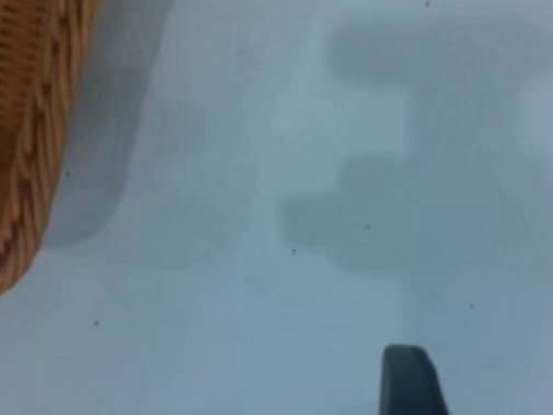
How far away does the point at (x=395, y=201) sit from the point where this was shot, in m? approximately 0.322 meters
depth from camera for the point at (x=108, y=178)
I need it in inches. approximately 12.8 inches
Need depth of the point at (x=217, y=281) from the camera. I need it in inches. approximately 13.1 inches
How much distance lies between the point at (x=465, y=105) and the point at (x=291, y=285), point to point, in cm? approximately 12.0 centimeters
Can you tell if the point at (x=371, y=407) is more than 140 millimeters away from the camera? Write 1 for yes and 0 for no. 1
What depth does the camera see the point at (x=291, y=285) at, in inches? approximately 13.1 inches
